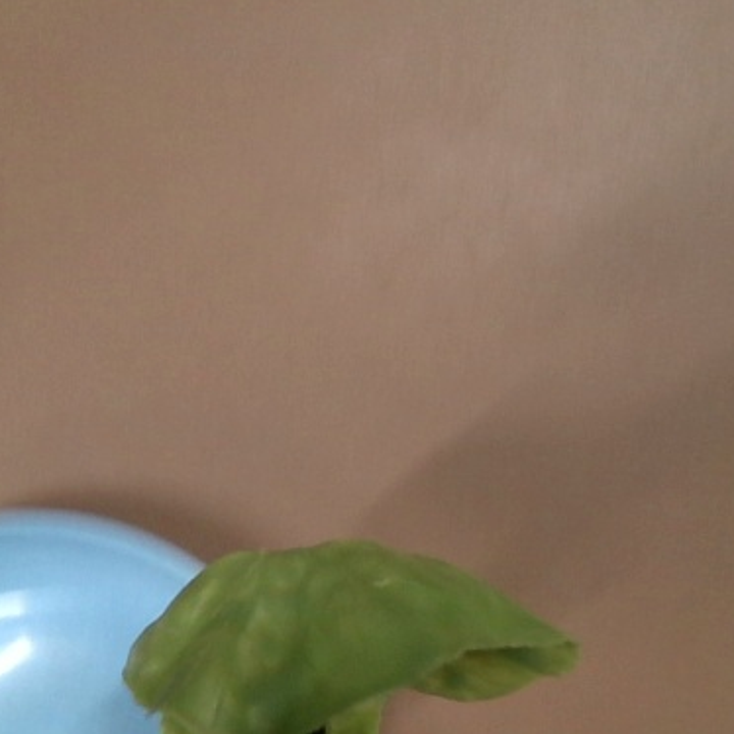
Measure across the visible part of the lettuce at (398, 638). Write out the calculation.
Real span ≈ 8.4 cm
Opposite edges: (126, 664), (550, 624)
Span in the image = √((550 - 126)² + (664 - 624)²) = 426 px
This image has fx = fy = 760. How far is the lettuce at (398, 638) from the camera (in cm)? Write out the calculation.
Depth = focal length × real span / span in the image = 760 × 8.4 / 426 = 15.0 cm
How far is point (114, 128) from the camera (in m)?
0.267
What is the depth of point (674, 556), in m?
0.269
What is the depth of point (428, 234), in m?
0.268
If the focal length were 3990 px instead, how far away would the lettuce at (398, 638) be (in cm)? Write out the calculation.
Depth = focal length × real span / span in the image = 3990 × 8.4 / 426 = 78.7 cm
